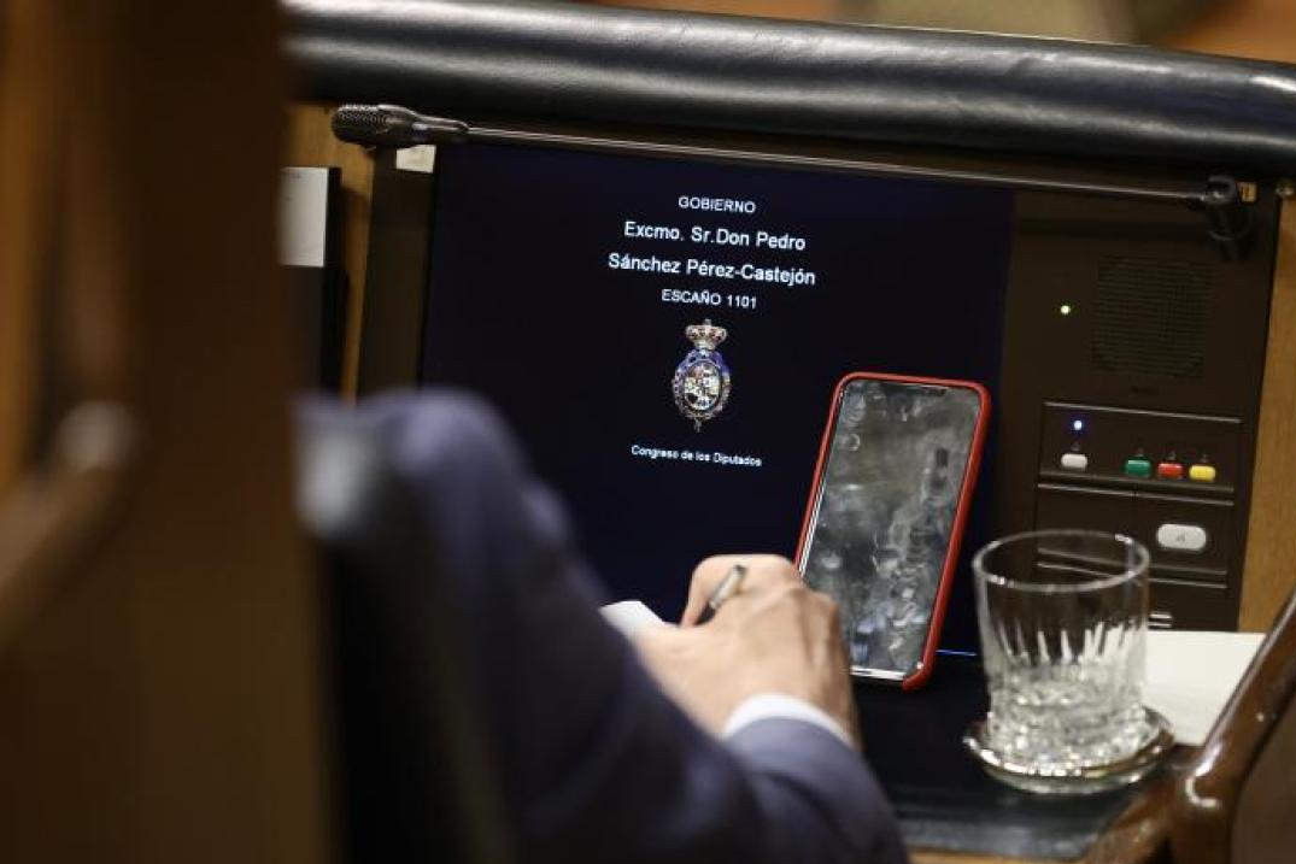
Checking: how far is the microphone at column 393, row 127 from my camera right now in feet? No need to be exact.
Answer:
5 feet
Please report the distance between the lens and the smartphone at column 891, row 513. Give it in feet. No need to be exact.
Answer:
5 feet
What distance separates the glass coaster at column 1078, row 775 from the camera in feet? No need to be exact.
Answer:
5 feet
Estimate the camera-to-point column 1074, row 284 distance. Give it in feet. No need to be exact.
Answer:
5 feet
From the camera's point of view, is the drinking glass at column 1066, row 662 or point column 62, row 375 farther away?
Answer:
the drinking glass at column 1066, row 662
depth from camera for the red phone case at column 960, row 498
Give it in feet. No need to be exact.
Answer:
5 feet
